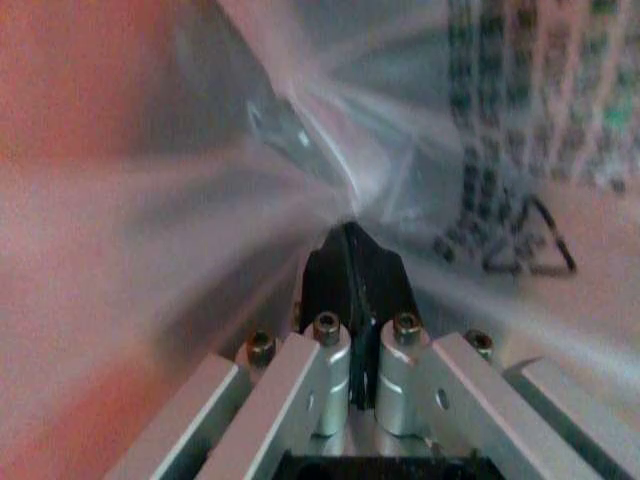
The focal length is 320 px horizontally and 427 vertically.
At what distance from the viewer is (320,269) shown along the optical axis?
0.114 meters
